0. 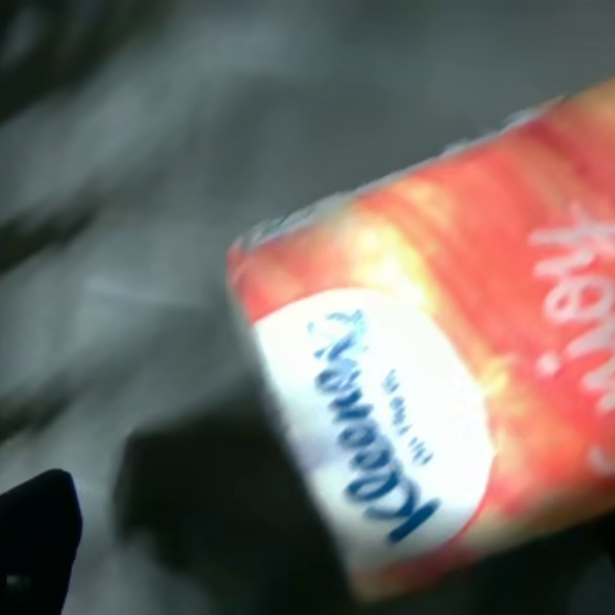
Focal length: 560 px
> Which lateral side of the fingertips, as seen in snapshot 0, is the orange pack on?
right
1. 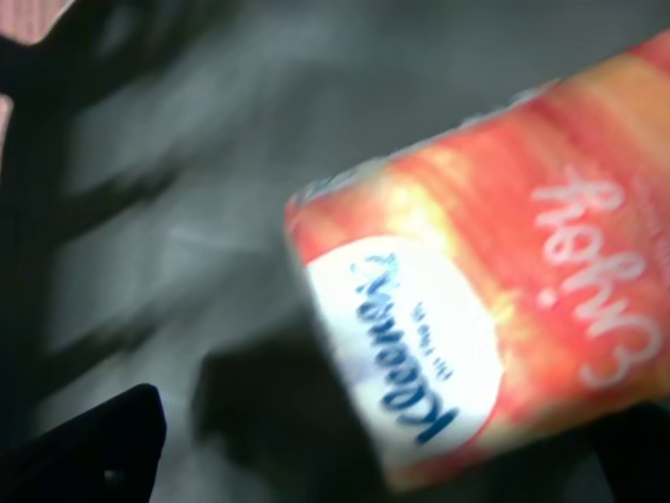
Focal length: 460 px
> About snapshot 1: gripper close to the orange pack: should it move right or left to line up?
right
